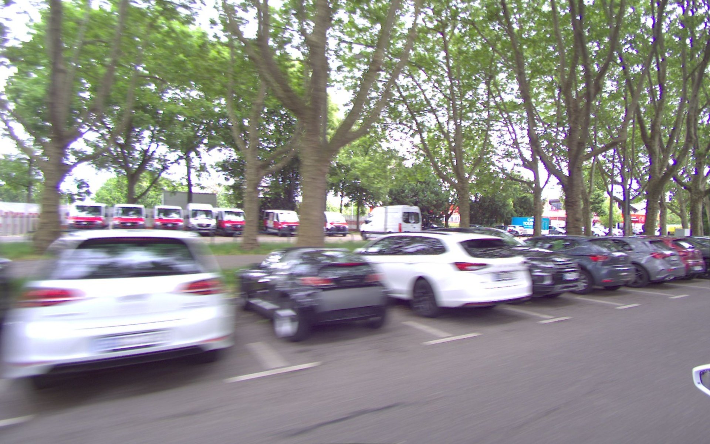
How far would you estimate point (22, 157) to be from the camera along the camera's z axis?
37.2 metres

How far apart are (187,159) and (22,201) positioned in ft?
43.5

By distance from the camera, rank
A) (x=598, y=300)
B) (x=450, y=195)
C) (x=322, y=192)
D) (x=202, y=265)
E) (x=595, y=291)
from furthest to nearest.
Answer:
(x=450, y=195)
(x=322, y=192)
(x=595, y=291)
(x=598, y=300)
(x=202, y=265)

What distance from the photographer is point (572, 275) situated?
7.71 meters

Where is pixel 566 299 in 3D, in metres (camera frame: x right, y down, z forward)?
(4.34, 1.50, 7.58)

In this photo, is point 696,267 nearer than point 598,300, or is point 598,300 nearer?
point 598,300

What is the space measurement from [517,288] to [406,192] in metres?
39.7

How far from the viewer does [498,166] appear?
3090 cm

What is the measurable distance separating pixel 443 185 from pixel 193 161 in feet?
105

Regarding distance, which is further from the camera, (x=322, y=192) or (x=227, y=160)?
(x=227, y=160)

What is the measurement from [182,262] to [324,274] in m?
1.87

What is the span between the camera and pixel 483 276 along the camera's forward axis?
5.83m

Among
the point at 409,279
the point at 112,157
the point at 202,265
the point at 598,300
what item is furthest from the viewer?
the point at 112,157

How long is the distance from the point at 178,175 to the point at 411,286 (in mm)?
38883

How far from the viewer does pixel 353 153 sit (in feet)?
144

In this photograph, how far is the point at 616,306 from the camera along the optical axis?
22.9 feet

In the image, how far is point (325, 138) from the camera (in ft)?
33.1

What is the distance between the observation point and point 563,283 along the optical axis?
7430 millimetres

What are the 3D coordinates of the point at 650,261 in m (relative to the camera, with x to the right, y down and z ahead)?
(8.03, 0.97, 9.99)

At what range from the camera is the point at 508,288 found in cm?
597

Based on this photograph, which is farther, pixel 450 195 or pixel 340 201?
pixel 450 195

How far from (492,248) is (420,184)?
40.6 m

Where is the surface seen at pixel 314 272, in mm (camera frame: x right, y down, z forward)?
(-575, 614, 4825)
